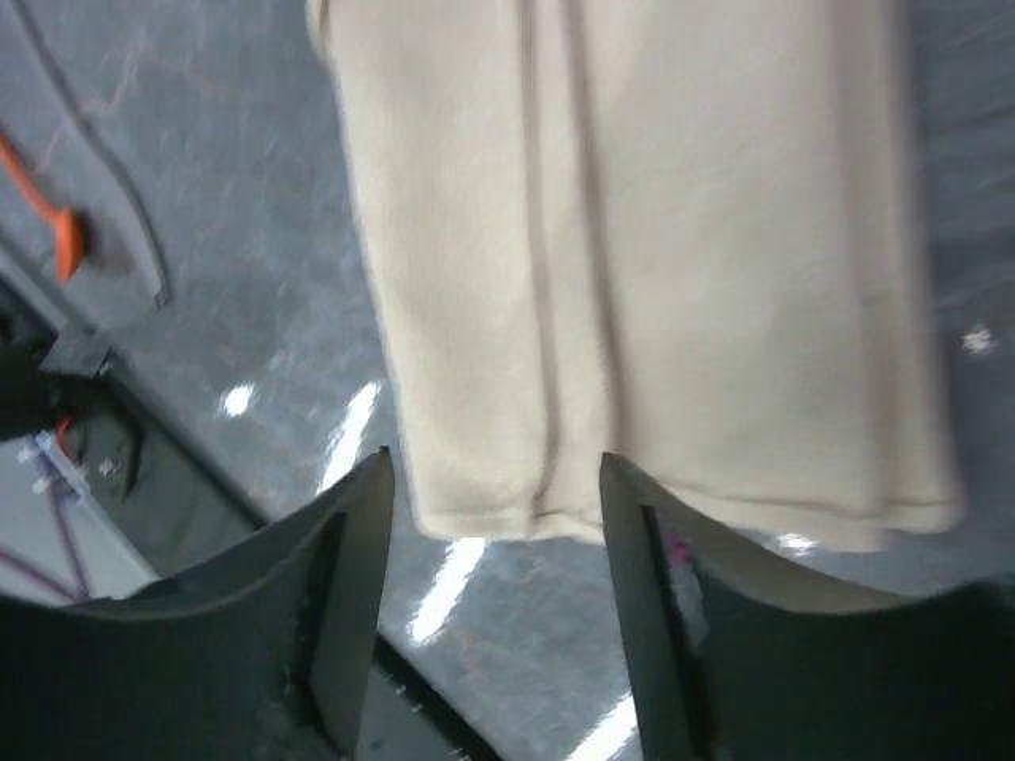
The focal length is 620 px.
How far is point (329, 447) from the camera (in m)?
0.290
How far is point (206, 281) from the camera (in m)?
0.310
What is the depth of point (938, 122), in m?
0.141
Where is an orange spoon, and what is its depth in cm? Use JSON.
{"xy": [68, 229], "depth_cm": 35.4}
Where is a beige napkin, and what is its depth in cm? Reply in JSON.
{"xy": [636, 206], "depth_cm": 18.4}
